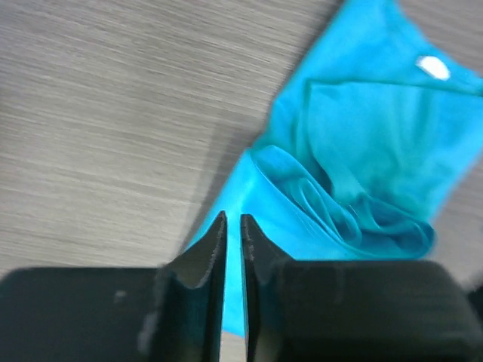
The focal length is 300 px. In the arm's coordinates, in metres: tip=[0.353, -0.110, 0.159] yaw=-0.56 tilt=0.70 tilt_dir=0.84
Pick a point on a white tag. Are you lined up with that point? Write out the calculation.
White tag: at (432, 64)
Going straight down, the gripper lands at: (215, 173)
Gap right in the image ≈ 0.217 m
Gap up in the image ≈ 0.108 m
Image right, in the arm's axes = (cos(yaw), sin(yaw)) = (cos(-0.56), sin(-0.56)) = (0.847, -0.531)
Image up, in the arm's axes = (-sin(yaw), cos(yaw)) = (0.531, 0.847)
Move = gap right * image right + gap up * image up = 0.217 * (0.847, -0.531) + 0.108 * (0.531, 0.847) = (0.241, -0.024) m
Target = tip + move = (0.353, -0.110) + (0.241, -0.024) = (0.594, -0.134) m
Distance to move = sqrt(0.241^2 + (-0.024)^2) = 0.242 m
Lined up (within 0.02 m)? 0.242 >= 0.02, so no
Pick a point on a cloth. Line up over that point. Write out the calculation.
Cloth: at (370, 139)
Going straight down, the gripper lands at: (215, 173)
Gap right in the image ≈ 0.151 m
Gap up in the image ≈ 0.033 m
Image right, in the arm's axes = (cos(yaw), sin(yaw)) = (cos(-0.56), sin(-0.56)) = (0.847, -0.531)
Image up, in the arm's axes = (-sin(yaw), cos(yaw)) = (0.531, 0.847)
Move = gap right * image right + gap up * image up = 0.151 * (0.847, -0.531) + 0.033 * (0.531, 0.847) = (0.145, -0.052) m
Target = tip + move = (0.353, -0.110) + (0.145, -0.052) = (0.498, -0.162) m
Distance to move = sqrt(0.145^2 + (-0.052)^2) = 0.154 m
Already lined up (within 0.02 m)? 0.154 >= 0.02, so no
